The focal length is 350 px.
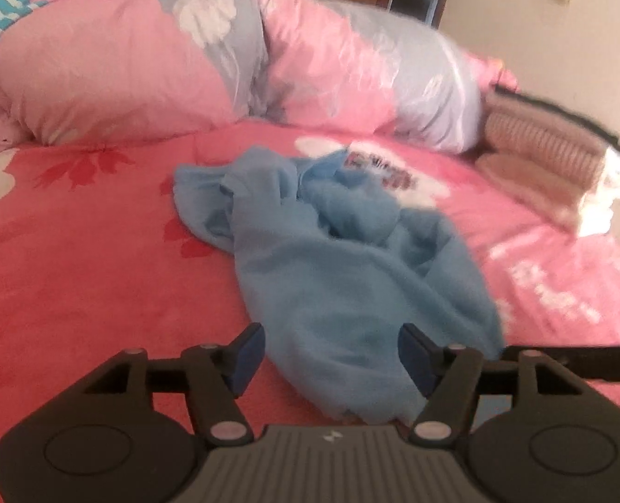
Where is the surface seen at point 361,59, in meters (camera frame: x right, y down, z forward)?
(0.079, -0.307, 0.487)

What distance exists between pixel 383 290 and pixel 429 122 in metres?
0.55

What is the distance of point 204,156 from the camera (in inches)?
16.70

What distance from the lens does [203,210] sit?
30.2 centimetres

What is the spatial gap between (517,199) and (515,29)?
1427 mm

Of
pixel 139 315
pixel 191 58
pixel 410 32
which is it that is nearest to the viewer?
pixel 139 315

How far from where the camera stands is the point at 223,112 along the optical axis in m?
0.48

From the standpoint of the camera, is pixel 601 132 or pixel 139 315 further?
pixel 601 132

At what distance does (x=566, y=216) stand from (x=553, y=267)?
23.8 centimetres

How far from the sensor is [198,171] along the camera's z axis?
354 mm

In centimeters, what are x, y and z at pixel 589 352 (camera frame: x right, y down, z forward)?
(17.6, 6.5, 15.8)

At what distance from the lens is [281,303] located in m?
0.19

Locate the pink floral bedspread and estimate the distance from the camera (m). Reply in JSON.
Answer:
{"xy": [74, 266], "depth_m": 0.213}

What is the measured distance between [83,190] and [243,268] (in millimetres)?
226

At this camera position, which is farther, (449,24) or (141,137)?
(449,24)

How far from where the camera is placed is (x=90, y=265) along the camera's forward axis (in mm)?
218

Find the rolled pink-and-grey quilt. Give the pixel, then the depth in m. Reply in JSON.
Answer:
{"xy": [217, 68], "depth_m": 0.428}

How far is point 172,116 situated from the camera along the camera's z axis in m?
0.41

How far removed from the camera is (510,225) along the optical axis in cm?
45.6
